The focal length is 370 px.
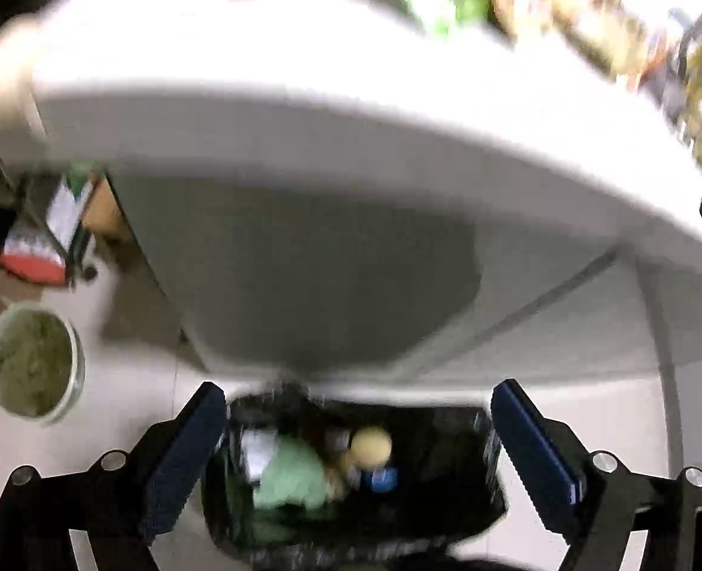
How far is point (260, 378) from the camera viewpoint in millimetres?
799

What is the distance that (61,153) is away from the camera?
0.121 meters

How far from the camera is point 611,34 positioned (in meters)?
0.201

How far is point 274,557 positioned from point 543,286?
0.444 m

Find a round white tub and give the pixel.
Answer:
[35, 362]

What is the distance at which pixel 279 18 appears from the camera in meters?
0.128

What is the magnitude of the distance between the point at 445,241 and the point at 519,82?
0.417 feet

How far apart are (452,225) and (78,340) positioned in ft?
2.852

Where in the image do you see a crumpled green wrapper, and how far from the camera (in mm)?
(292,479), 684 mm

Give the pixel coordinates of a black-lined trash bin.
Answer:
[454, 499]

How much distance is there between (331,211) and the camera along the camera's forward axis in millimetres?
226

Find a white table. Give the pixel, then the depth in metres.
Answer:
[298,98], 0.115 metres

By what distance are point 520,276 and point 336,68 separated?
0.843ft

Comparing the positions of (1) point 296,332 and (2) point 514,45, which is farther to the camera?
(1) point 296,332

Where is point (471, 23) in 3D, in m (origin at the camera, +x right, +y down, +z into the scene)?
(0.073, -0.162, 0.176)

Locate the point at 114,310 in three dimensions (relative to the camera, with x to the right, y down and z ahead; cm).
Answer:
(-59.3, 5.9, 78.5)

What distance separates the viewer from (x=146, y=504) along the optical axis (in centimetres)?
6.0

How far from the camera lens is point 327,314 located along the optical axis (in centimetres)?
40.0

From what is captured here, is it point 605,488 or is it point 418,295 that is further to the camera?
point 418,295

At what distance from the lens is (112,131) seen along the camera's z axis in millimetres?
117

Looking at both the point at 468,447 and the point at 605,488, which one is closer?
the point at 605,488
